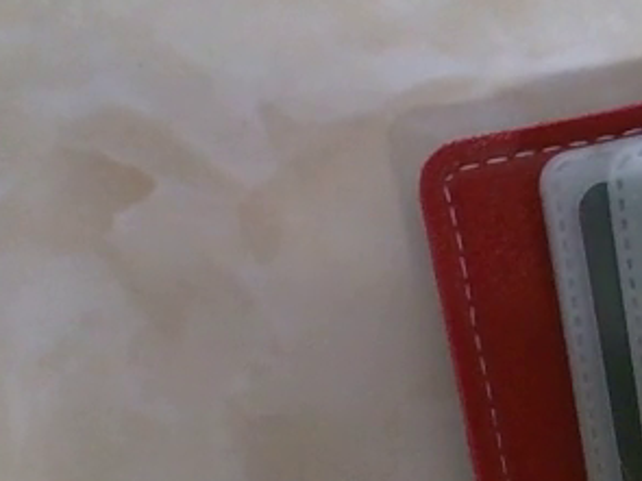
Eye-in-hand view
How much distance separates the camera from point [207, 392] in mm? 111
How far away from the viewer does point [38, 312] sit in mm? 113
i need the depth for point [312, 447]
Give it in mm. 109
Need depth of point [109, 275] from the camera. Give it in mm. 112
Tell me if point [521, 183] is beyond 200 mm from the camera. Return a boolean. False
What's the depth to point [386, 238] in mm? 106
